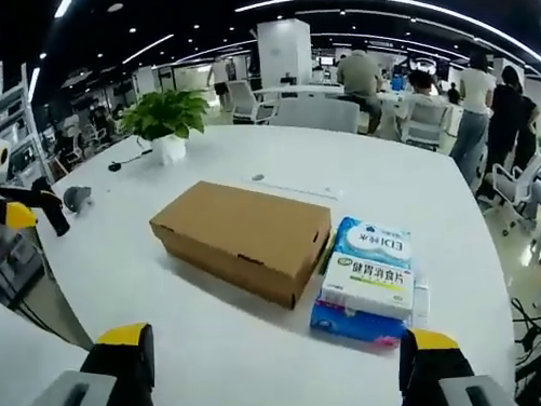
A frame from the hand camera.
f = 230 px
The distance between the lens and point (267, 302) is 337 millimetres.
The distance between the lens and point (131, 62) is 4831 millimetres.
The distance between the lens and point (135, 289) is 366 millimetres.
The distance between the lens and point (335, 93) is 2489 millimetres.
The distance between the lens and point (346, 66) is 2093 millimetres.
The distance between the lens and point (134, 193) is 713 millimetres.
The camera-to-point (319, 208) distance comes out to 374 millimetres.
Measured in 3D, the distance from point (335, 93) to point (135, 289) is 2814 millimetres.
